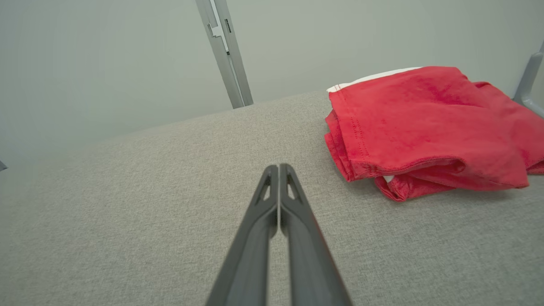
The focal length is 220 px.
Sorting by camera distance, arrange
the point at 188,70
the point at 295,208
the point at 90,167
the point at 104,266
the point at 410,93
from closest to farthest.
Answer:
the point at 295,208, the point at 104,266, the point at 410,93, the point at 90,167, the point at 188,70

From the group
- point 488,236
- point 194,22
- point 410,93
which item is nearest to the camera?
point 488,236

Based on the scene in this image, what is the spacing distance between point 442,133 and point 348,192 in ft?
0.332

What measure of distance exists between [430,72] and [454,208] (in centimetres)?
15.0

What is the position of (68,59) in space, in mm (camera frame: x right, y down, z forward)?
(-610, -280, 638)

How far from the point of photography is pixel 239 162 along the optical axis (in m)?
0.288

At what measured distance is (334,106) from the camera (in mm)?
253

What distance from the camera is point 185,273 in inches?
7.47

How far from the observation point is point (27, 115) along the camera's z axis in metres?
0.729

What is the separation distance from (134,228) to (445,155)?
0.988ft

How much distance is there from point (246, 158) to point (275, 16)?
511mm

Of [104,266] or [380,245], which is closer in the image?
[380,245]

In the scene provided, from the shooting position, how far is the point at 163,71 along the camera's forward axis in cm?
68.3

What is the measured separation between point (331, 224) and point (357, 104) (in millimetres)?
130

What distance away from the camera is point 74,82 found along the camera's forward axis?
2.230 feet

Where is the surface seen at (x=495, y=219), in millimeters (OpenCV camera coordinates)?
(182, 54, 176)

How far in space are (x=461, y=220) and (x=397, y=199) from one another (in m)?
0.051

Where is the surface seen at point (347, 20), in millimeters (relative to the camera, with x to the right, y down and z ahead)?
(217, -380, 636)

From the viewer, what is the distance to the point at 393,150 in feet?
0.657

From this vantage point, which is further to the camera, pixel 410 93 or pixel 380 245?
pixel 410 93

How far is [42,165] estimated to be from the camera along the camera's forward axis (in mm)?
432

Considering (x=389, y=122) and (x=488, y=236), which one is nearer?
(x=488, y=236)

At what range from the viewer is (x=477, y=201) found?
0.190 metres
